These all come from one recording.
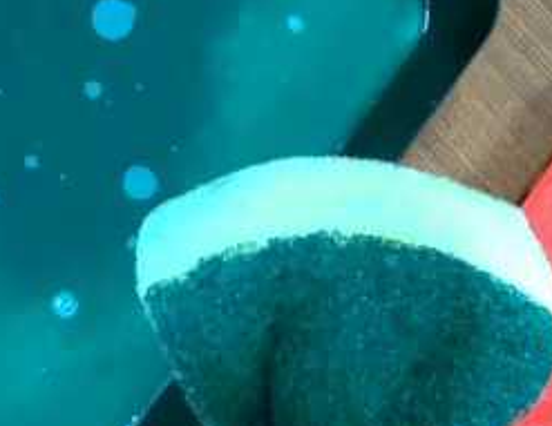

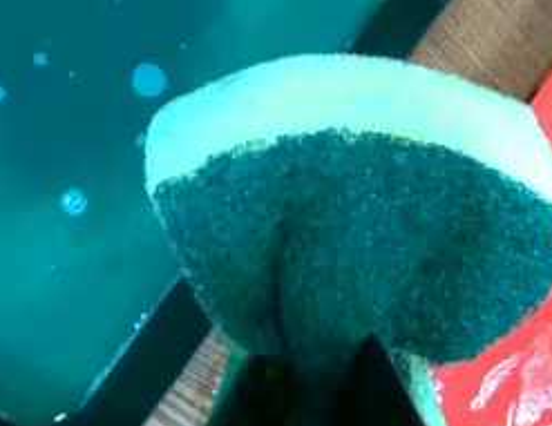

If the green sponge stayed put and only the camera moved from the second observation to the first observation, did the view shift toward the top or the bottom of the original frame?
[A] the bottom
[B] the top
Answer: [B] the top
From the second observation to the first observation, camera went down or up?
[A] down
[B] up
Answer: [B] up
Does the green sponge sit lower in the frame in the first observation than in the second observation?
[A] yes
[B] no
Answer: [A] yes
